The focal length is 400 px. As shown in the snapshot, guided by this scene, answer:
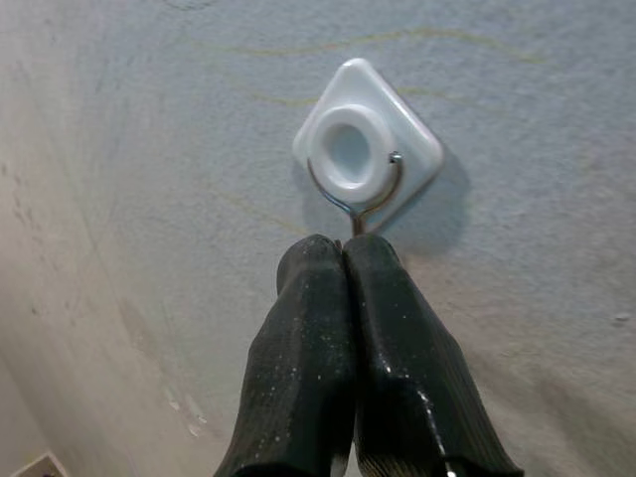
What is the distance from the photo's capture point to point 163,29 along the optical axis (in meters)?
0.154

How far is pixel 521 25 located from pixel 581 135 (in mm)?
26

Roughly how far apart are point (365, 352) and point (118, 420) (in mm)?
526

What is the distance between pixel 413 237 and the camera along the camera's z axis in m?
0.118

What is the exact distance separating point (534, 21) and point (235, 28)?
90 mm

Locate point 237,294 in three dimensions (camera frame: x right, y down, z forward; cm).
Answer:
(-3.7, 3.0, 19.2)

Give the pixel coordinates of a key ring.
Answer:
[358,223]

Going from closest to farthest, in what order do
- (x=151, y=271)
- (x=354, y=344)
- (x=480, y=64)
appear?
(x=354, y=344) → (x=480, y=64) → (x=151, y=271)

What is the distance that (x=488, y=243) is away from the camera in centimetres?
10.5

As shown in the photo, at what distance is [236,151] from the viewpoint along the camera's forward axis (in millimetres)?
154

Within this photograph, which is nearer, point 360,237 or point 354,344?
point 354,344

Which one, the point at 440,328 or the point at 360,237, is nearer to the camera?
the point at 440,328

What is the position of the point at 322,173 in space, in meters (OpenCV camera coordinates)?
(0.002, -0.017, 0.119)

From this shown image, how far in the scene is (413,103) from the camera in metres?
0.104

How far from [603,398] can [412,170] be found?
77 millimetres

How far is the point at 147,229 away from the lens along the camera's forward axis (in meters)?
0.228

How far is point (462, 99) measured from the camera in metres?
0.095

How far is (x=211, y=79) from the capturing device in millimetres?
148
